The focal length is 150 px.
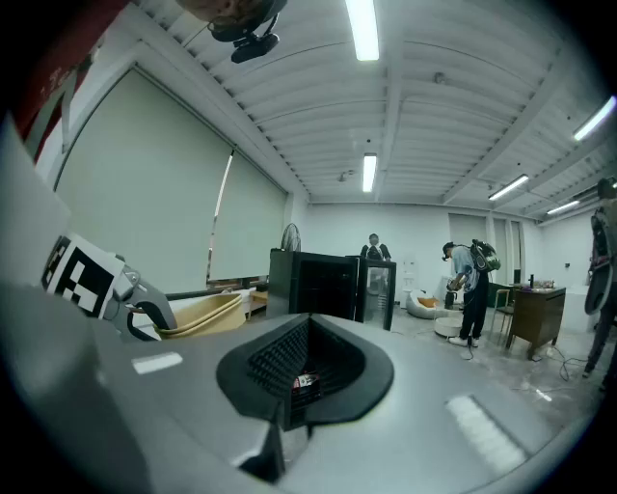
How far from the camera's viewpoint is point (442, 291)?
276.9cm

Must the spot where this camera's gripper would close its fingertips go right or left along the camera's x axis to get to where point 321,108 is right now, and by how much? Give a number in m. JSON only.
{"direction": "right", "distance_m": 0.151}

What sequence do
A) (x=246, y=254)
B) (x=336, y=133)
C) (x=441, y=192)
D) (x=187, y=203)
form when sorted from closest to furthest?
1. (x=187, y=203)
2. (x=336, y=133)
3. (x=246, y=254)
4. (x=441, y=192)

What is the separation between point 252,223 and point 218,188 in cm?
84.8

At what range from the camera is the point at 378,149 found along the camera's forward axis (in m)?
2.069

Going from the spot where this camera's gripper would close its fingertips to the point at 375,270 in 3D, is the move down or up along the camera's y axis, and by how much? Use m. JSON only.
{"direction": "down", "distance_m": 0.109}

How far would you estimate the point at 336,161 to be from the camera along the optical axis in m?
2.596

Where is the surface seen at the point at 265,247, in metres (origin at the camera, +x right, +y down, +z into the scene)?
(-0.901, 0.081, 2.850)

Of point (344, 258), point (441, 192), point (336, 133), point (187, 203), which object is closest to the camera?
point (344, 258)

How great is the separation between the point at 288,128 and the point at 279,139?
1.031ft

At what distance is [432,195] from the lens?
122.09 inches

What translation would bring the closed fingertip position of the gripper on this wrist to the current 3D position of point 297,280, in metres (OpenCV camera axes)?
(-0.045, 0.095, 0.466)

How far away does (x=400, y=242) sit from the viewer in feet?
11.190

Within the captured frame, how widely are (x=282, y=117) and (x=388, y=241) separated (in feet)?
11.439

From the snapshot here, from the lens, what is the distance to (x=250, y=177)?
2253 millimetres

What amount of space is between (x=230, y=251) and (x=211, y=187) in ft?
3.109

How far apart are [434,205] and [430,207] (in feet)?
0.504

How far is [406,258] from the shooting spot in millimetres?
3301

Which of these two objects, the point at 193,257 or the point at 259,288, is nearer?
the point at 193,257

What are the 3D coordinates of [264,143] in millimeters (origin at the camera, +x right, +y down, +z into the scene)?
(-765, -1671, 2094)

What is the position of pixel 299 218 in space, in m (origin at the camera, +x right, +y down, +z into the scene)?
(-0.292, -0.654, 3.779)

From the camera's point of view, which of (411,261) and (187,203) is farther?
(411,261)

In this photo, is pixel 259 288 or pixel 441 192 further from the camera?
pixel 441 192

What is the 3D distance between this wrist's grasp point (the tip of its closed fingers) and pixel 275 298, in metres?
0.661

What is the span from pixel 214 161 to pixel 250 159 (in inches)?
28.52

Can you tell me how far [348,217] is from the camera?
12.811 ft

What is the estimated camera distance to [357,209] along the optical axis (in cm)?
387.7
